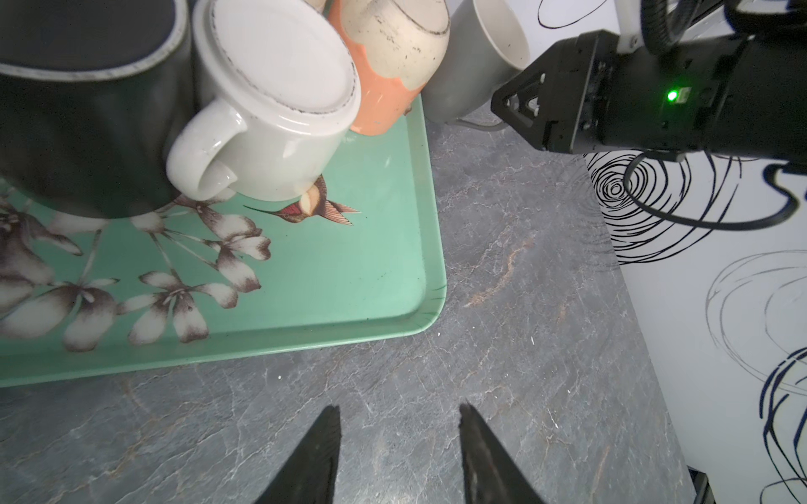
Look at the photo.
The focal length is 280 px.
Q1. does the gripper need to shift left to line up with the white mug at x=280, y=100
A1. Yes

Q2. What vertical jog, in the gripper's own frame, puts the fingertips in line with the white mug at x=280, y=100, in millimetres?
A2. It's 89 mm up.

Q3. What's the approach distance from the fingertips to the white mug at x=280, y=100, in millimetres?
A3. Estimated 86 mm.

